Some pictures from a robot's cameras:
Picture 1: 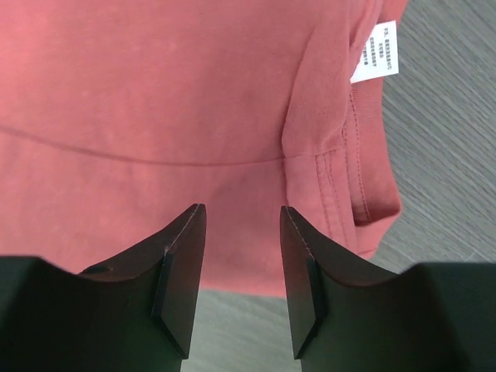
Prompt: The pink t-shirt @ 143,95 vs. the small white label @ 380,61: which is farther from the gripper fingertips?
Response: The small white label

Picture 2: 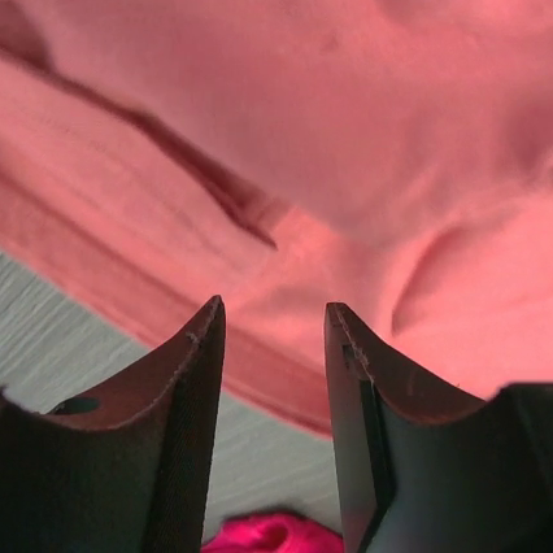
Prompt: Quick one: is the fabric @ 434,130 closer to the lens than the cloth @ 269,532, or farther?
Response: Closer

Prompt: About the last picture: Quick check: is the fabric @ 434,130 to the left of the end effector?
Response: No

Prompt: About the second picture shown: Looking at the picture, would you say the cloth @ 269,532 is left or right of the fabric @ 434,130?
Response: Left

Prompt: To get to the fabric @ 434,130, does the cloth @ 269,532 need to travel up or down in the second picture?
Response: Up

